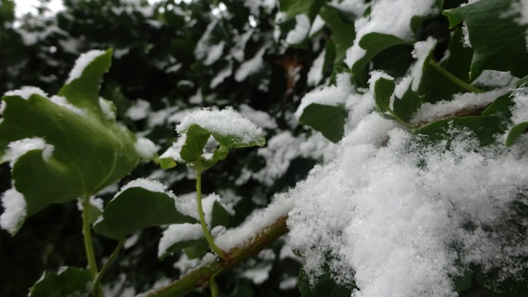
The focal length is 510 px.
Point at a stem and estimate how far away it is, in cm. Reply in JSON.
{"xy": [203, 216], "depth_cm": 23.5}
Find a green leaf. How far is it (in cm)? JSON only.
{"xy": [139, 212], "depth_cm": 23.9}
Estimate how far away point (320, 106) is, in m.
0.26
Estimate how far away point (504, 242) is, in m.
0.17
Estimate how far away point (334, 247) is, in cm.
19.1
